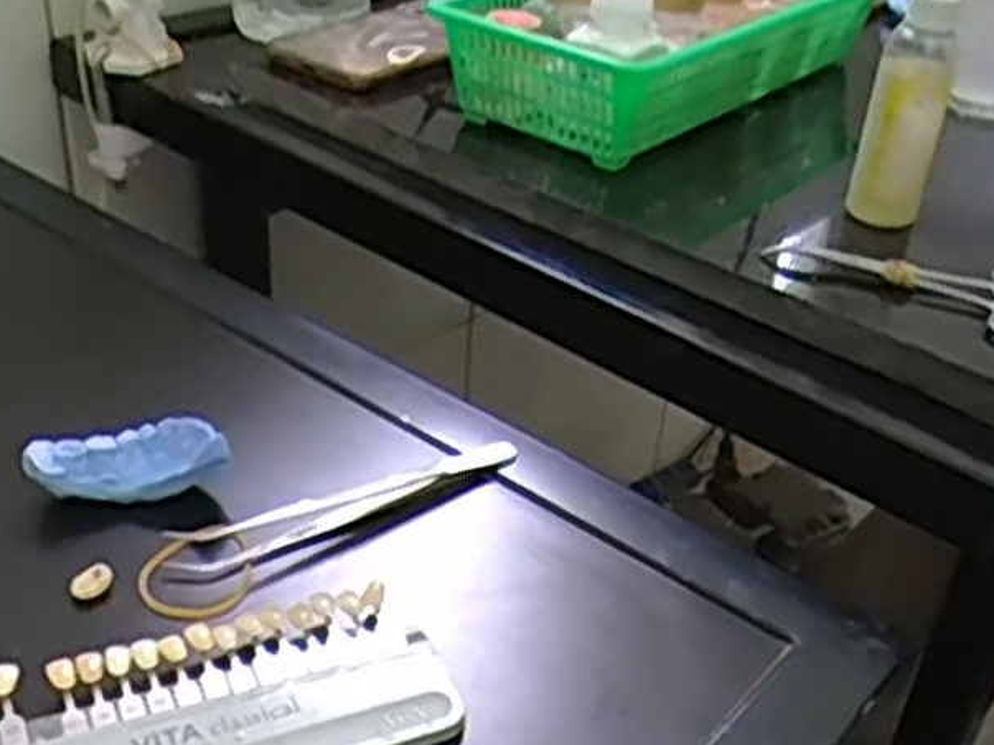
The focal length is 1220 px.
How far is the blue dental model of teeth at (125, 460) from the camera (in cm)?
45.3
